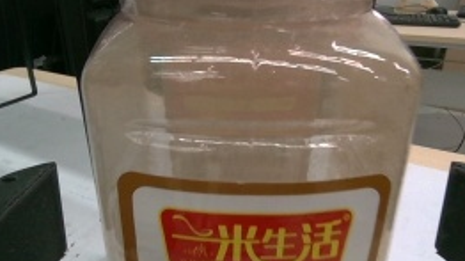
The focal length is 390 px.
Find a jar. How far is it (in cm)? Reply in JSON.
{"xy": [247, 173], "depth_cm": 7.3}
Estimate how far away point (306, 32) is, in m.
0.072
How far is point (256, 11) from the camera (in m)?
0.070
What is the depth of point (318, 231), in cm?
7.8
